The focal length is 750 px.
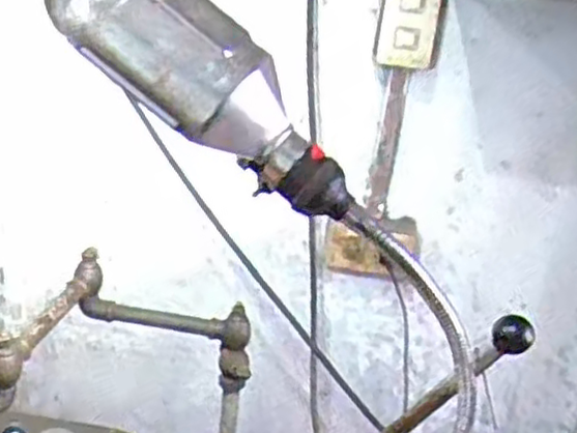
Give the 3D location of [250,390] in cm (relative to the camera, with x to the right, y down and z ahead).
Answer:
(-6.2, 28.0, 120.8)

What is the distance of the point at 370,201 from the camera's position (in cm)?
106.4

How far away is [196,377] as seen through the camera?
1218 millimetres

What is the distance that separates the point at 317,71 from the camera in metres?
0.992

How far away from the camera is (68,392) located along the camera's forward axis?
3.990ft

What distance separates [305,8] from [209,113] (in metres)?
0.570

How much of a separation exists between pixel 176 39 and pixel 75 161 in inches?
31.74

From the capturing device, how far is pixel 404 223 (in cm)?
107.0

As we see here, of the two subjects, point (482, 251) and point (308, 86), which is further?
point (482, 251)

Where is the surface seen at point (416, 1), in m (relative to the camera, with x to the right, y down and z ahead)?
(0.153, -0.256, 0.915)

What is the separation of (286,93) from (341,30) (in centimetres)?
10.6

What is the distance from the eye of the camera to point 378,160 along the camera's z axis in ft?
3.388

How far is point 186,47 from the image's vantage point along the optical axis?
40.8cm

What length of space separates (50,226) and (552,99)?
75.6 cm

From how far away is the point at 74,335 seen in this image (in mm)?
1197

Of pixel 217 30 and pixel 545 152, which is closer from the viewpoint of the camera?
pixel 217 30

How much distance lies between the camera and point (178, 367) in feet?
3.981

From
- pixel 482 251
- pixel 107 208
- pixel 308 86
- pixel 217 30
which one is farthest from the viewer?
pixel 107 208

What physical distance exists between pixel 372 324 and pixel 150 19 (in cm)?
81.8

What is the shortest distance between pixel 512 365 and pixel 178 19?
97.7 centimetres

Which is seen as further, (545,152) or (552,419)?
(552,419)

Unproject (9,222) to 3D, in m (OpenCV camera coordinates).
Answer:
(-0.436, 0.009, 1.163)

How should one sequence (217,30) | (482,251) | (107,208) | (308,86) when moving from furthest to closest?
(107,208) > (482,251) > (308,86) > (217,30)
